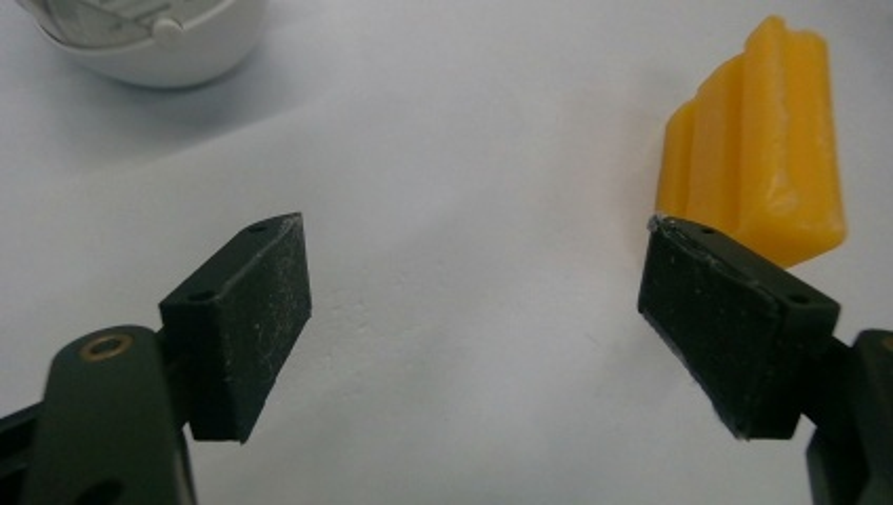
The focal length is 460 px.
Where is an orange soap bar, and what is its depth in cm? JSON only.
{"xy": [748, 173], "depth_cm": 16.4}
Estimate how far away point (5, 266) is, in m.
0.16
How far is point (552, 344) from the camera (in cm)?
18.7
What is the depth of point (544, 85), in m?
0.25
